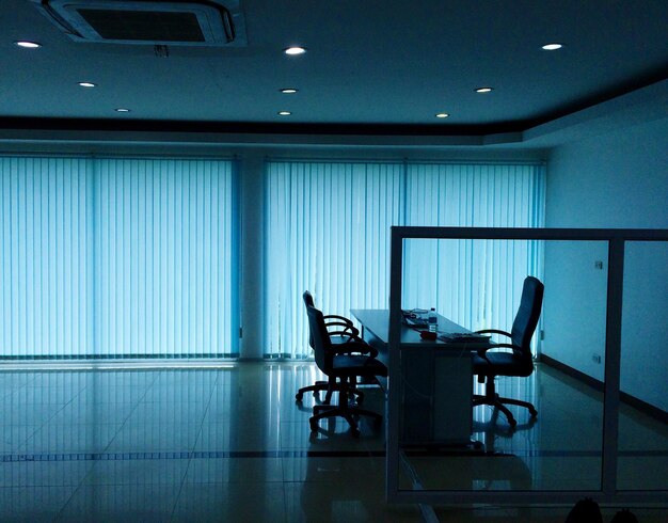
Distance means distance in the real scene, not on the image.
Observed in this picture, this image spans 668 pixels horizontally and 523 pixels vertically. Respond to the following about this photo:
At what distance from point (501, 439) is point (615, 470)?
1.52 m

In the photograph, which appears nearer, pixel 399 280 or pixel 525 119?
pixel 399 280

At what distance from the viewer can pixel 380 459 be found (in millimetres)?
4812

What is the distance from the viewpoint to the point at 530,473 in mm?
4586

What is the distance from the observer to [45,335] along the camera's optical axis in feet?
25.5

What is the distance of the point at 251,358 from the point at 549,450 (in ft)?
13.4

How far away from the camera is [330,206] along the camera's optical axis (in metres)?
7.97

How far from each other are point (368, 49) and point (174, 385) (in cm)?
421

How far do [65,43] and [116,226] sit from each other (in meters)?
3.91

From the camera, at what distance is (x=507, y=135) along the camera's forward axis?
23.7 ft

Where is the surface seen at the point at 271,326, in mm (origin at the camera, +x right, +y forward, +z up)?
(-769, 8070, -796)

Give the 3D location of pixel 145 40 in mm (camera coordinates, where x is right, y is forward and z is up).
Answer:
(-1082, 3764, 1273)

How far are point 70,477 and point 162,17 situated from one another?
300cm

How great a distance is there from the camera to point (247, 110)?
21.3 feet

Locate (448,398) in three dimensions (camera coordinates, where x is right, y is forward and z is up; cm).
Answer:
(87, 495, -104)

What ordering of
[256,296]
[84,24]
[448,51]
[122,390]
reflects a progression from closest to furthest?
[84,24], [448,51], [122,390], [256,296]

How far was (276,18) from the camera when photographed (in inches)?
142

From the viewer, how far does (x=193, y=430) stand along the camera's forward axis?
17.6 feet

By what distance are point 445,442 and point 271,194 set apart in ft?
13.3

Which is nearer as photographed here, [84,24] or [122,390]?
[84,24]

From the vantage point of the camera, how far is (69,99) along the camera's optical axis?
6.06 meters

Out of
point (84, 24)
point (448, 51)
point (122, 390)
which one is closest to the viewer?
point (84, 24)

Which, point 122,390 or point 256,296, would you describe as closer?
point 122,390
